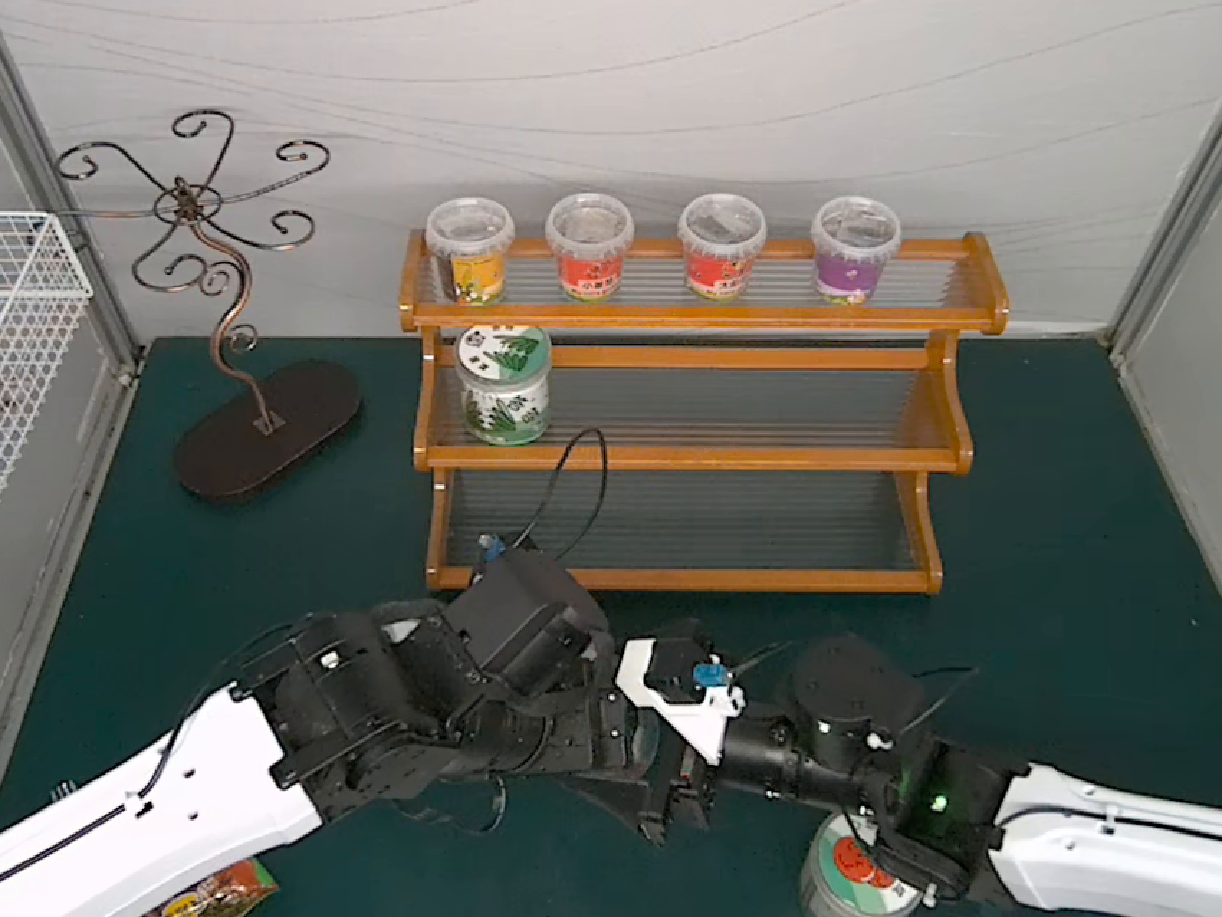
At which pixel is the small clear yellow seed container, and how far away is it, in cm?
(470, 236), 82.8 cm
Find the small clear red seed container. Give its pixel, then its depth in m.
(590, 234), 0.837 m
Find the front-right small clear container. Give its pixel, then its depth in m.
(854, 234), 0.842 m
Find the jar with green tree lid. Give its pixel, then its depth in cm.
(505, 367), 89.4 cm
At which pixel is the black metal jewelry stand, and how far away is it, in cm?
(295, 407), 115.6 cm
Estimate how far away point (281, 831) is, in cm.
45.0
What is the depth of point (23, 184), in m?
1.068
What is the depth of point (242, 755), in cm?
44.9
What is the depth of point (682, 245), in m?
0.838
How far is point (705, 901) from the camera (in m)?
0.845
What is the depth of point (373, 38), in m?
0.981
